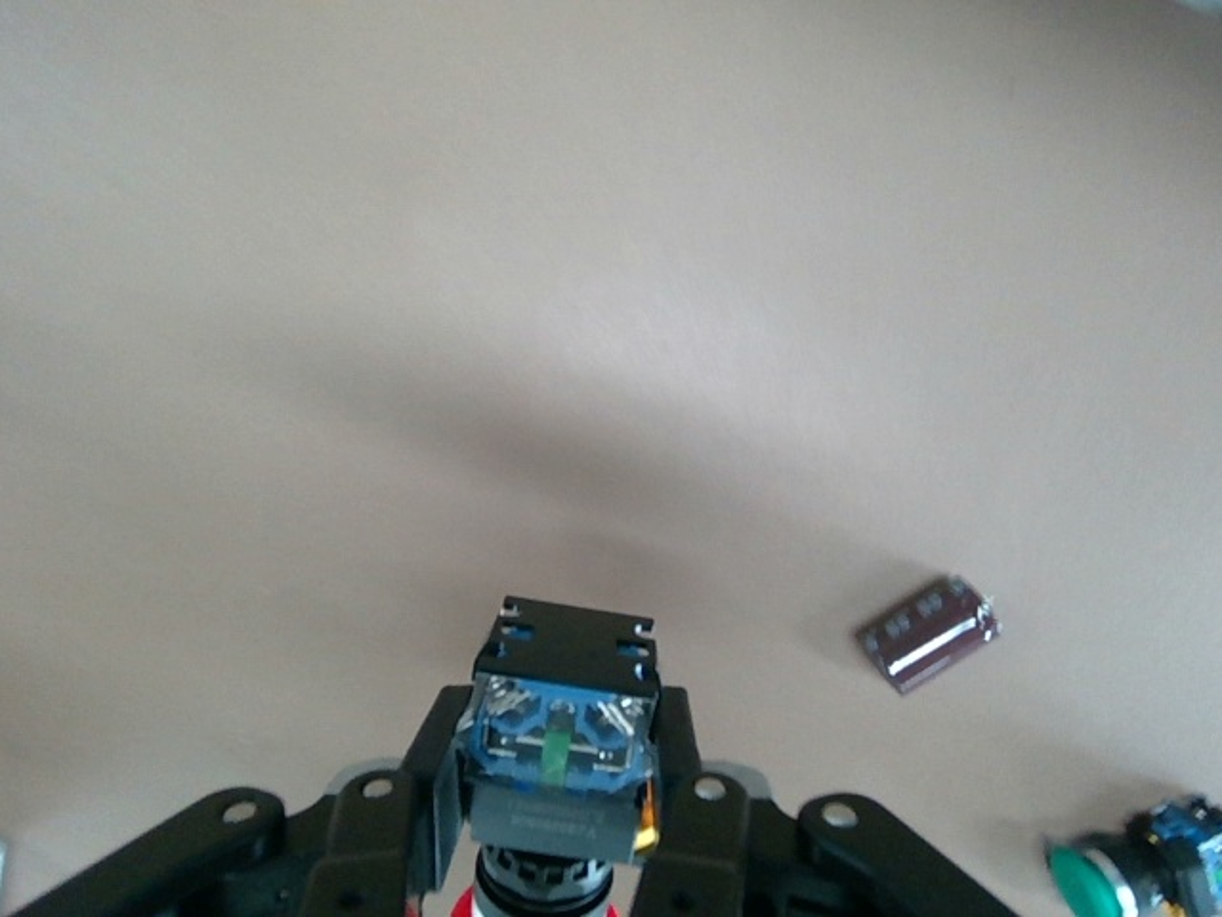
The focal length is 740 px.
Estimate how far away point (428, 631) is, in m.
0.339
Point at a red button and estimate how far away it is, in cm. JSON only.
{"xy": [562, 736], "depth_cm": 13.1}
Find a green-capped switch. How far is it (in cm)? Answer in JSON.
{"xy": [1129, 875], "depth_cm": 32.6}
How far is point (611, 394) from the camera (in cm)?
32.5
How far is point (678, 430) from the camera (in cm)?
32.6
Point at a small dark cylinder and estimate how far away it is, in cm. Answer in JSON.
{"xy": [928, 635], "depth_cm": 31.5}
